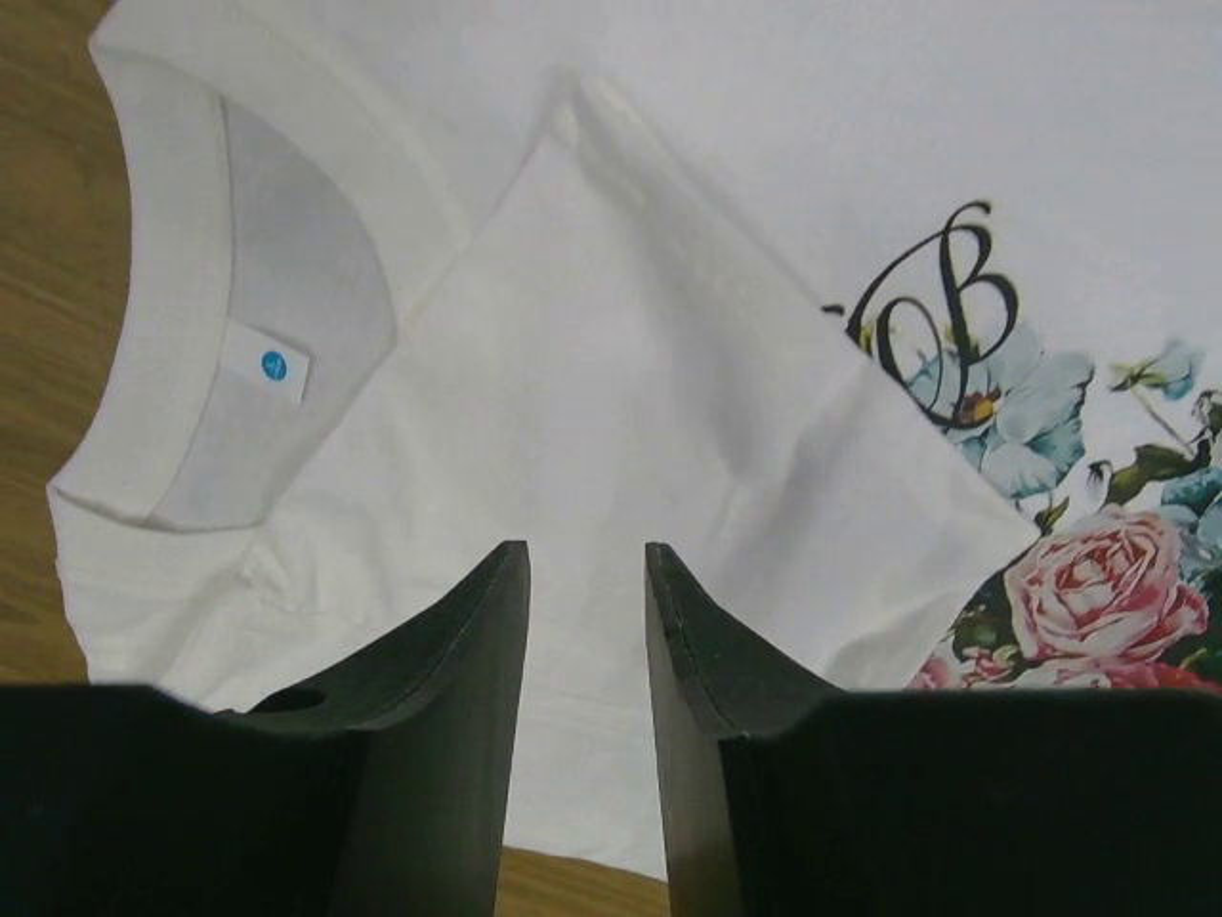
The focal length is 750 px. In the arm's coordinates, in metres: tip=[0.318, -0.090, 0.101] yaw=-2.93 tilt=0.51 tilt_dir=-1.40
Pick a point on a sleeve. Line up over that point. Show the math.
Sleeve: pixel (650, 381)
Where the gripper would land: (589, 429)
Offset right in the image ≈ 0.019 m
Offset up in the image ≈ 0.015 m
Image right, in the arm's axes = (cos(yaw), sin(yaw)) = (cos(-2.93), sin(-2.93)) = (-0.978, -0.210)
Image up, in the arm's axes = (-sin(yaw), cos(yaw)) = (0.210, -0.978)
Move = offset right × image right + offset up × image up = 0.019 × (-0.978, -0.210) + 0.015 × (0.210, -0.978) = (-0.015, -0.019) m
New position = tip + move = (0.318, -0.090) + (-0.015, -0.019) = (0.303, -0.109) m
Distance to move = √((-0.015)² + (-0.019)²) = 0.024 m
Lined up to begin with (within 0.02 m)? 0.024 ≥ 0.02, so no
